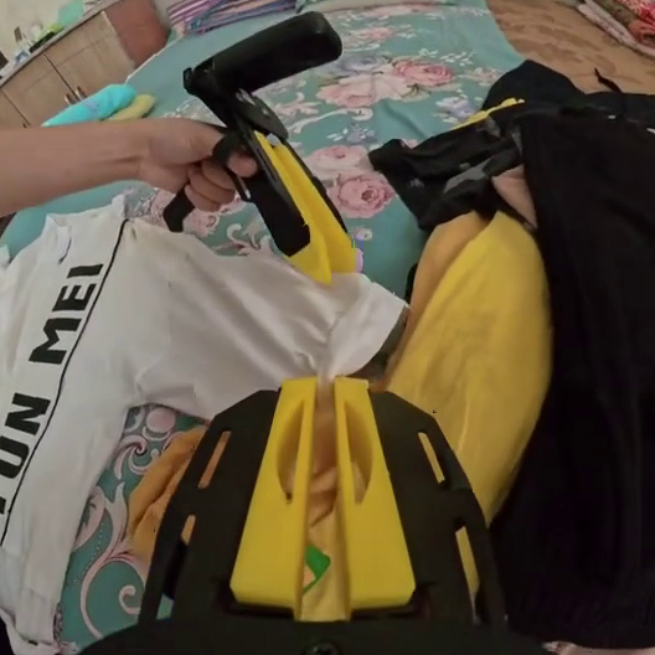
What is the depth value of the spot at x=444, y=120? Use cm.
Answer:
approximately 51.5 centimetres
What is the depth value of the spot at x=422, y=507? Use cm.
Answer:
approximately 6.8 centimetres
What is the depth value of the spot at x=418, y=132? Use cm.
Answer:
approximately 50.0 centimetres
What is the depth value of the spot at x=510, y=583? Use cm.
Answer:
approximately 13.7 centimetres
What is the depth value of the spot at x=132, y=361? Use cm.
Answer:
approximately 37.4 centimetres
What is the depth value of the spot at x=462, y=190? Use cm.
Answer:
approximately 35.2 centimetres
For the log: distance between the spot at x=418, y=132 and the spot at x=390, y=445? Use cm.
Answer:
approximately 55.2 centimetres
